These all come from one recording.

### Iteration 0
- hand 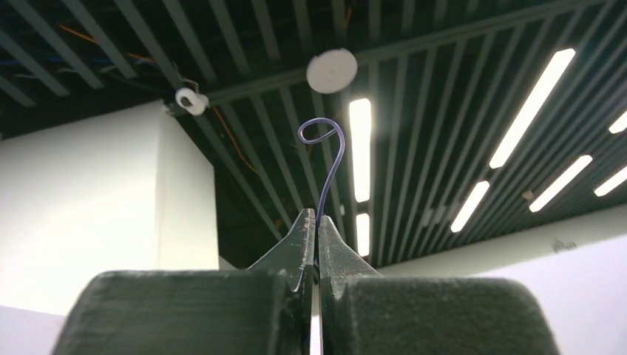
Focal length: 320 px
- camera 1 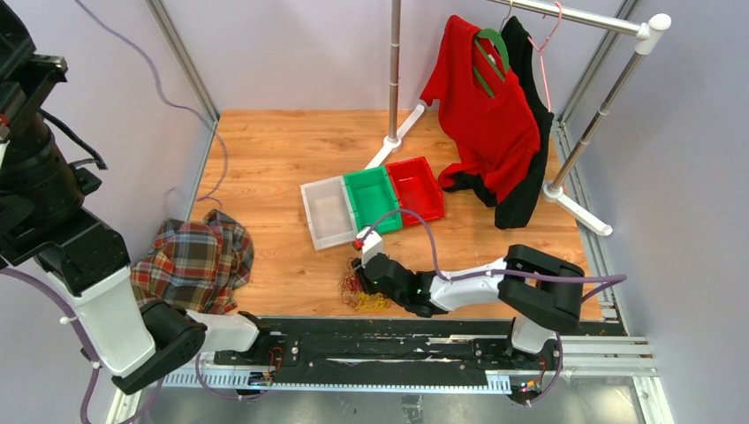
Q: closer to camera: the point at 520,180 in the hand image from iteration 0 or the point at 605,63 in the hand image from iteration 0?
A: The point at 605,63 in the hand image from iteration 0.

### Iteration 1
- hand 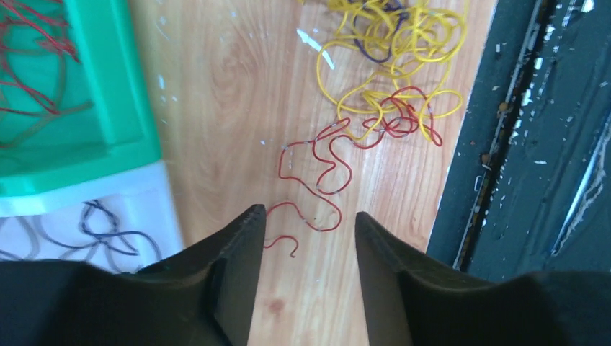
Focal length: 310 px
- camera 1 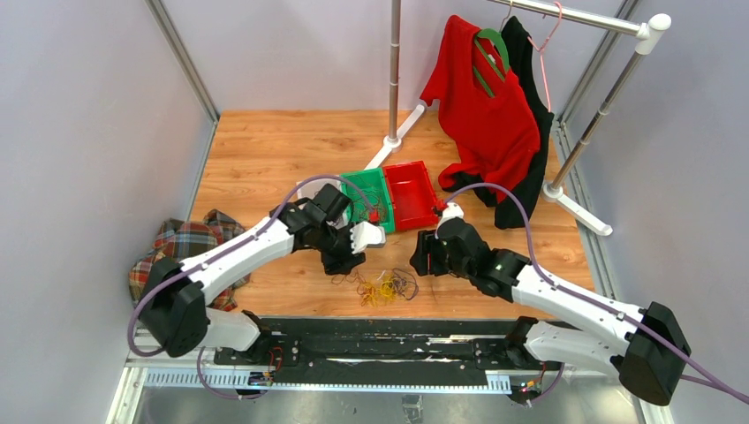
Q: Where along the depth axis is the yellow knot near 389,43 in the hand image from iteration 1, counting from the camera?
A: 0.20 meters.
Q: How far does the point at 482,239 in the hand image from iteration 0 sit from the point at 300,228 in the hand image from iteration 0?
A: 4.43 meters.
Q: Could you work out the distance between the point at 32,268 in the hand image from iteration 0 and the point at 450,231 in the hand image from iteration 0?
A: 3.55 meters.
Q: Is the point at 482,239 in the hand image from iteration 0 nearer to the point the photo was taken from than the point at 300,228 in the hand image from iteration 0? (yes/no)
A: No.
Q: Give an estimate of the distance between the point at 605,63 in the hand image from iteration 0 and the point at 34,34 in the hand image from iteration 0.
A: 2.84 meters.
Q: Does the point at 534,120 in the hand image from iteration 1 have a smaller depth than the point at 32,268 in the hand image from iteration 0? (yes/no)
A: Yes.
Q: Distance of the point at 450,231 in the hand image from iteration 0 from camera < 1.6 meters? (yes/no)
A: No.
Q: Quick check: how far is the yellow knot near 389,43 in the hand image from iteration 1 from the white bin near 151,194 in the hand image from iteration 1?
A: 0.18 meters.
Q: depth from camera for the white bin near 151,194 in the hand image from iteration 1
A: 0.19 meters.
